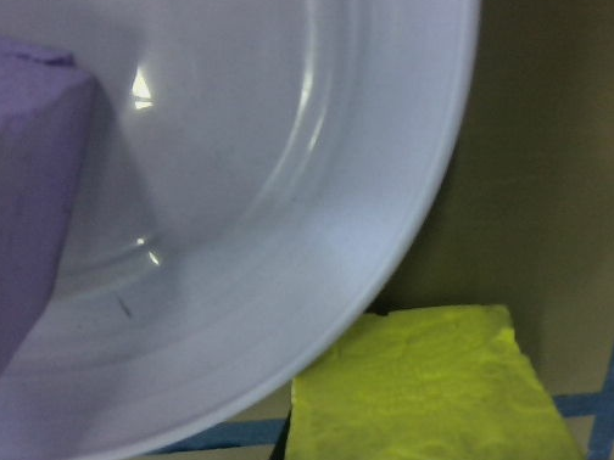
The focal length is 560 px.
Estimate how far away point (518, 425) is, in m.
0.12
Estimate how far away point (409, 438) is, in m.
0.12
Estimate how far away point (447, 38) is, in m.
0.11
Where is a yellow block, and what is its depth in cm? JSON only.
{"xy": [429, 420], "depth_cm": 12.1}
